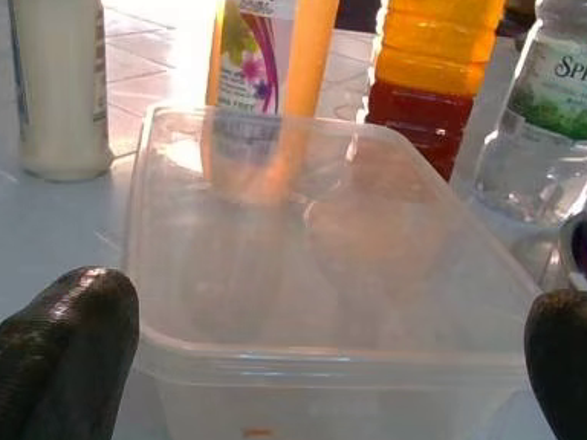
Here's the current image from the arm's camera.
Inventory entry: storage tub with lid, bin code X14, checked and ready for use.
What's the straight distance from point (577,104) over to the container located at (321,262), in inches?
Answer:
6.7 in
whether the container located at (321,262) is farther from the viewer than point (578,397)
Answer:
yes
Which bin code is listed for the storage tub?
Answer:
Bin code X14
Which object lies further away from the lens, point (543,124) or point (217,110)?
Answer:
point (543,124)
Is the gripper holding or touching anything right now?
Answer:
Its two dark fingers are on either side of a clear plastic box, but it isn't clear whether they are touching it.
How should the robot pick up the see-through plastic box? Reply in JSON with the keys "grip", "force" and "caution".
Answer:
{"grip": "hold the body of the box by two opposite sides, below the lid", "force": "gentle but firm", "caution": "keep it level and do not lift by the lid alone, as it may come off"}
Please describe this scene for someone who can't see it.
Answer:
A robot's two dark fingertips frame a translucent, rectangular plastic box on a pale surface. Behind it stand several bottles and other items, including one with orange liquid above a dark red layer and a clear one with a green label. Bright light falls on the background, where a tiled surface can be seen.
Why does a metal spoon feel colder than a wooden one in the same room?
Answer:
Metal conducts heat away from your hand faster than wood does, so it feels colder even at the same temperature.
